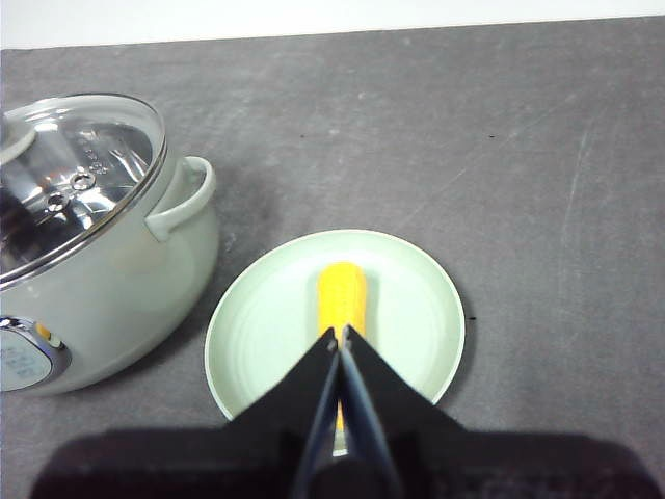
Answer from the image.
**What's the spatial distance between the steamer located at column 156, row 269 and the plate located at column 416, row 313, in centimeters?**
I'd say 20.3 cm.

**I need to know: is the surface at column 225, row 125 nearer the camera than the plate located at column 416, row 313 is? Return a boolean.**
False

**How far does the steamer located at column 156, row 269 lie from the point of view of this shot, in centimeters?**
34.7 cm from the camera.

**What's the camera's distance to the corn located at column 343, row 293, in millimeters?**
Approximately 360 mm.

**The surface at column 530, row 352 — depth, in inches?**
Approximately 13.6 in.

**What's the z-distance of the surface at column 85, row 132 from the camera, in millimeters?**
Depth: 441 mm.

